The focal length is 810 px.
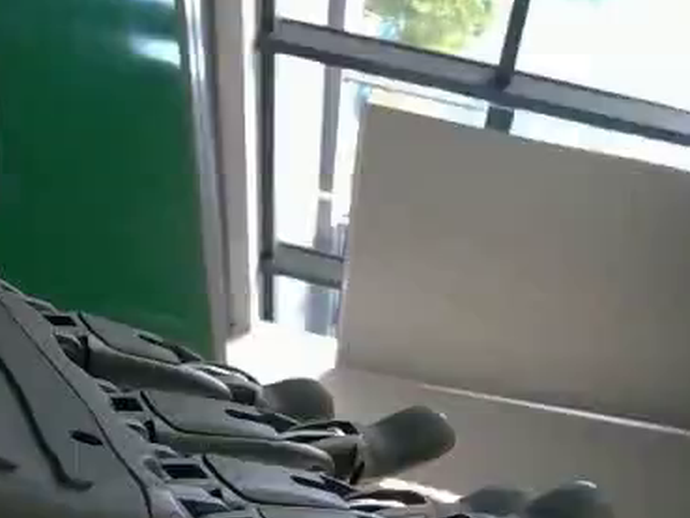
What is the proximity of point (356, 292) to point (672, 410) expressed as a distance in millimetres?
1797

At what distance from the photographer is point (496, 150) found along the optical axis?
3.466 m

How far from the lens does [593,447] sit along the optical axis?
4239 mm

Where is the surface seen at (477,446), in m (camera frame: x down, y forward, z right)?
(0.990, 4.267, 0.711)

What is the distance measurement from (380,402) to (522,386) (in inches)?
30.70

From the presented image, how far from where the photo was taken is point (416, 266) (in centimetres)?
399.7

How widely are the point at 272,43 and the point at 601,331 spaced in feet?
6.871

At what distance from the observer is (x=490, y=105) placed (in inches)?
133.50

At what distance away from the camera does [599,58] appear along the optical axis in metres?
3.254

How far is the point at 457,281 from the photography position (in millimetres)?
3982

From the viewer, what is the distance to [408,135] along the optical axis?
3.530 m

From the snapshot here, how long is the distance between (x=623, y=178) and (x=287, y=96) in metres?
1.542

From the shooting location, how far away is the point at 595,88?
334.1 cm

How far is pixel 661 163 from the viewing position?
10.772 ft

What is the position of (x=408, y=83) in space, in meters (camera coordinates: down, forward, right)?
(-0.744, 3.404, 0.276)

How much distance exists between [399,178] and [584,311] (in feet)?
3.731

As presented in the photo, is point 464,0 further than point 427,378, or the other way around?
point 427,378

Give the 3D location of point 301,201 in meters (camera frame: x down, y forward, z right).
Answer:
(-0.294, 4.137, -0.205)

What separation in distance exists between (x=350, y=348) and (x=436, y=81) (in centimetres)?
173.0
